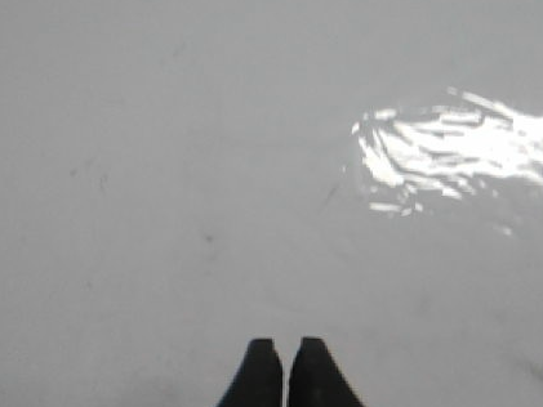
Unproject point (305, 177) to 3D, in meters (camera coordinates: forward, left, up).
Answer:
(0.264, -0.014, 0.011)

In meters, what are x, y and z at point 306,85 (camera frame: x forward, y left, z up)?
(0.285, -0.016, 0.053)

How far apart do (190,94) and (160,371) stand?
12.3 cm

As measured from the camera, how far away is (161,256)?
0.837ft

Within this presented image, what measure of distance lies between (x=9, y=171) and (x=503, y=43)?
0.225 m

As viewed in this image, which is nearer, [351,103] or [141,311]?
[141,311]

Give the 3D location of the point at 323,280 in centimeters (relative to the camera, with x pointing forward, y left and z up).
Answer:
(24.4, -2.0, -3.0)

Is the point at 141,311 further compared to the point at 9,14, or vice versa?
the point at 9,14

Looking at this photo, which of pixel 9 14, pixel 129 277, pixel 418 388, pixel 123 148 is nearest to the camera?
pixel 418 388

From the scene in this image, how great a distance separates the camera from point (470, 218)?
248 millimetres

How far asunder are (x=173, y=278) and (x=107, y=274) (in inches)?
1.05

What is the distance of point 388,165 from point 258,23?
9.8 cm

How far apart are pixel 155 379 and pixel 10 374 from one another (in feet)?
0.179

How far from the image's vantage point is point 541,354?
0.224 metres

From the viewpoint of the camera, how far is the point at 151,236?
260 millimetres

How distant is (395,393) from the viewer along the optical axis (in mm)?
225

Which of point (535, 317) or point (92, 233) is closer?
point (535, 317)

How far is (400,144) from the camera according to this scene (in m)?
0.265

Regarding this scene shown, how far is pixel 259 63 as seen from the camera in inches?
11.52

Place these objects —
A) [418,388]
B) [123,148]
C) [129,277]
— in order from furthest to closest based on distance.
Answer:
[123,148] → [129,277] → [418,388]

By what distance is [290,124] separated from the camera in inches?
10.88

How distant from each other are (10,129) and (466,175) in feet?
0.658

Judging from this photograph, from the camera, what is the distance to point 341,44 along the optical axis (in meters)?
0.293
